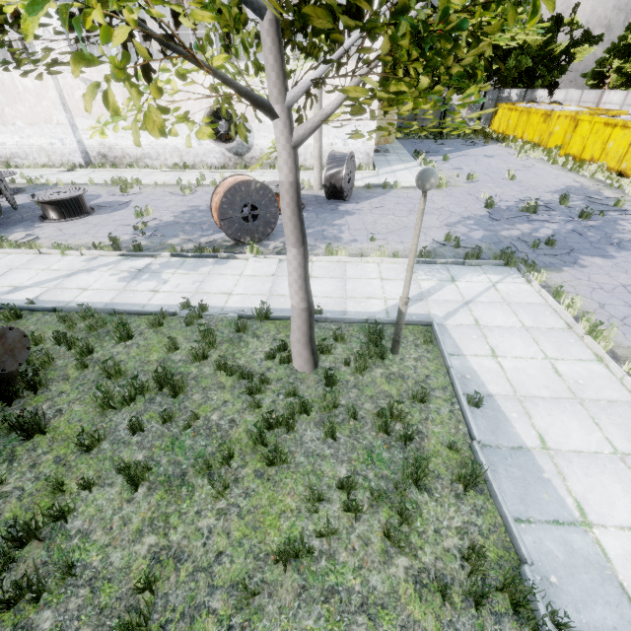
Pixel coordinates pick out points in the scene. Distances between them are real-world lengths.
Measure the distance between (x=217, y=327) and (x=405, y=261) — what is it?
5.83 metres

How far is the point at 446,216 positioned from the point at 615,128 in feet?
48.7

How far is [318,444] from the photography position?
15.8ft

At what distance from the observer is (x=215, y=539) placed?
12.5 ft

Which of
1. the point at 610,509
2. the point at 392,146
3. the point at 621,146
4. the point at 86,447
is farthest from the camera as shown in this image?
the point at 392,146

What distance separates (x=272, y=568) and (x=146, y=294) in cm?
707

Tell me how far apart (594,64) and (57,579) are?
120m

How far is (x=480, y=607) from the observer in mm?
3166

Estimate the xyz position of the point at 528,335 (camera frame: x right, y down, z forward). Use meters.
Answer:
(4.61, 0.44, 6.82)

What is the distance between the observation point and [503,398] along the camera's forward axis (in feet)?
18.0

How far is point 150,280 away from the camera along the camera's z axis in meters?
8.91

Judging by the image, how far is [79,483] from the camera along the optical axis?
4.18 meters

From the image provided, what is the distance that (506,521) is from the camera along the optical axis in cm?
386

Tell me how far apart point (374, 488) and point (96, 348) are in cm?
611

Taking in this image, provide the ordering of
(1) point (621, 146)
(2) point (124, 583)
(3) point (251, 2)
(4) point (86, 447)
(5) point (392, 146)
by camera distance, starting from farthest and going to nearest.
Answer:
(5) point (392, 146), (1) point (621, 146), (4) point (86, 447), (2) point (124, 583), (3) point (251, 2)

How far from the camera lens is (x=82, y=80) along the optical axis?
1814cm

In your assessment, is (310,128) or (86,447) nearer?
(310,128)

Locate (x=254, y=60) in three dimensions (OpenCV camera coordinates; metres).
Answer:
(-0.73, -3.07, 3.80)

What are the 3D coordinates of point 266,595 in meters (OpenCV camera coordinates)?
(-0.52, 3.02, 3.39)

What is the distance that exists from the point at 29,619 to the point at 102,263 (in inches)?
348

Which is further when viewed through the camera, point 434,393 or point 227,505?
point 434,393

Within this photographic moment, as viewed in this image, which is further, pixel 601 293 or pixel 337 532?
pixel 601 293

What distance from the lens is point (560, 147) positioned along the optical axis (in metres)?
24.4
